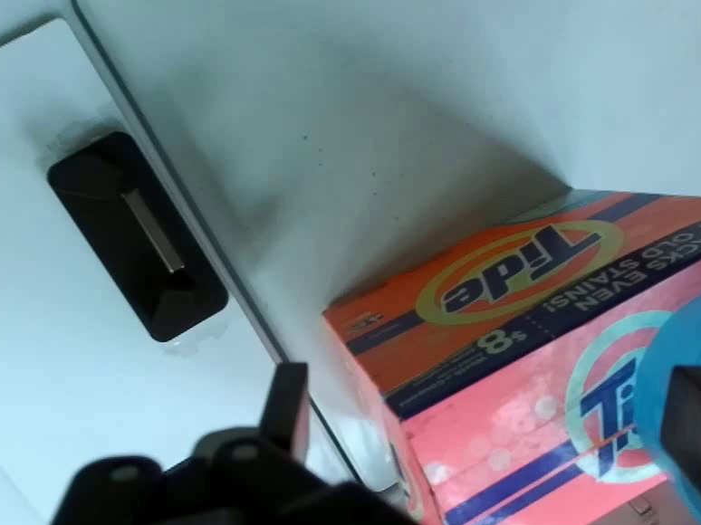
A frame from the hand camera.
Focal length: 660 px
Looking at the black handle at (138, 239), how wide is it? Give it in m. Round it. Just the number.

0.06

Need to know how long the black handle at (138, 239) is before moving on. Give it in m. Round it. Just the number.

0.13

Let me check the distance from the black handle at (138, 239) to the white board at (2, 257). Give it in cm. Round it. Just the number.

9

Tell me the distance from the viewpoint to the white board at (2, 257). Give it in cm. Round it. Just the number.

45

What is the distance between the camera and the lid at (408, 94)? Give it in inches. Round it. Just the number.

19

